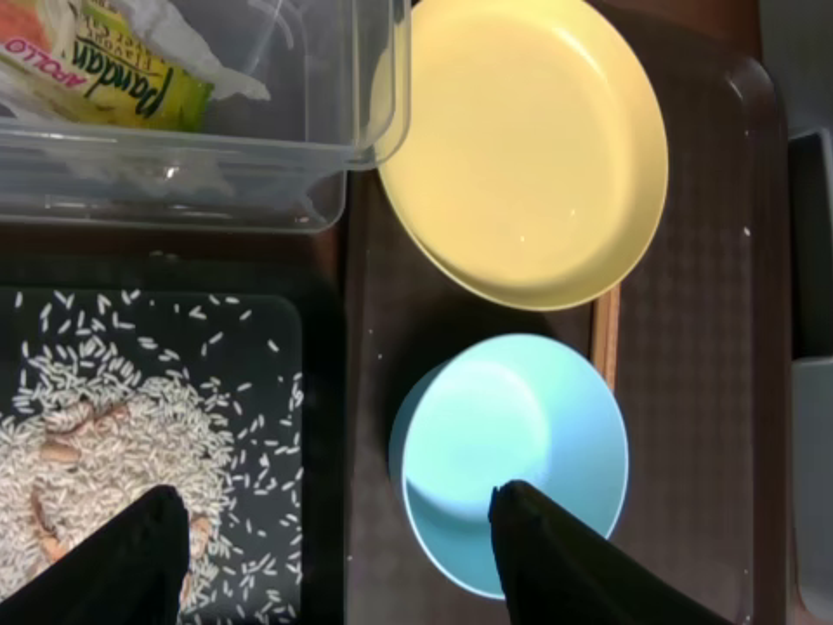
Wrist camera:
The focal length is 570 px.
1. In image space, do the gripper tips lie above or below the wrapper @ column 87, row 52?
Below
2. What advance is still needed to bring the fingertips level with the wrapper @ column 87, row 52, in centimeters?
Around 17.0 cm
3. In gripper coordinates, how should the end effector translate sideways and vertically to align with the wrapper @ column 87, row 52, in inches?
Left by 3.8 in, up by 2.7 in
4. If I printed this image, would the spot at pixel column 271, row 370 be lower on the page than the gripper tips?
No
